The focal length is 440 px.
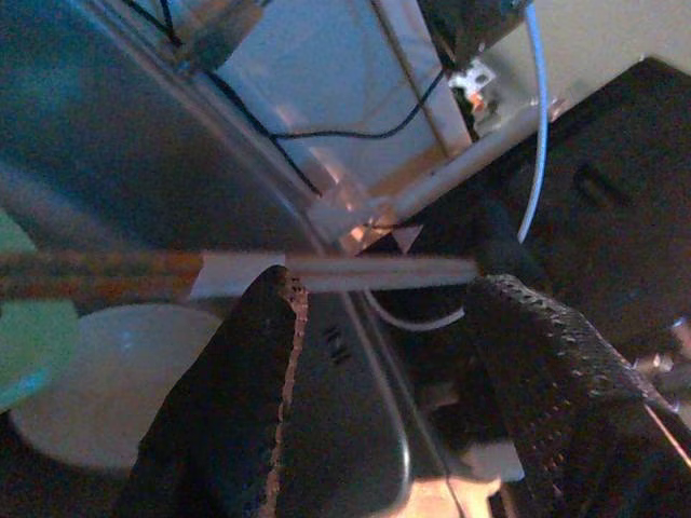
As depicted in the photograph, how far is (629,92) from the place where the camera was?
0.514m

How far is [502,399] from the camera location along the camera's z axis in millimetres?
82

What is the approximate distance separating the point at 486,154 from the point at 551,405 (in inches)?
21.83

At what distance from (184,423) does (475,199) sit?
0.535 meters

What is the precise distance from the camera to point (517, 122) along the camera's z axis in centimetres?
56.0

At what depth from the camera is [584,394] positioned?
61 millimetres

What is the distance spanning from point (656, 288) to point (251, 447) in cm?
48.5

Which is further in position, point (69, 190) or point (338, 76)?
point (338, 76)

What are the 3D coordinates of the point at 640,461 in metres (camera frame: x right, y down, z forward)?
(0.037, 0.025, 0.054)

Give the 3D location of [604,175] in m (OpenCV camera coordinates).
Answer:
(0.287, -0.095, 0.488)

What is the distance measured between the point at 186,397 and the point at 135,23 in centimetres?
42.1

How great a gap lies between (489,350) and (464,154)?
546 mm

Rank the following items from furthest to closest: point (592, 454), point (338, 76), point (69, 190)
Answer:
point (338, 76), point (69, 190), point (592, 454)

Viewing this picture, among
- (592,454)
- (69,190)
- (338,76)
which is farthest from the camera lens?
(338,76)

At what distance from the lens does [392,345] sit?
1.523ft

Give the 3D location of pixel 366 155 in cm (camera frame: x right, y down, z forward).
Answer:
(2.5, -15.0, 63.3)

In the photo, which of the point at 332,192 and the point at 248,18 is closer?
the point at 248,18

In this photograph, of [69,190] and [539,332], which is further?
[69,190]

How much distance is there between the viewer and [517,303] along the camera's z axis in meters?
0.082

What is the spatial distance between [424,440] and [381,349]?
0.099 m

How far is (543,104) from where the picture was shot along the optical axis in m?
0.335

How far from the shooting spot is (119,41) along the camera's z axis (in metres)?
0.335

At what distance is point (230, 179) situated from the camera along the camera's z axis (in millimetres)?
451
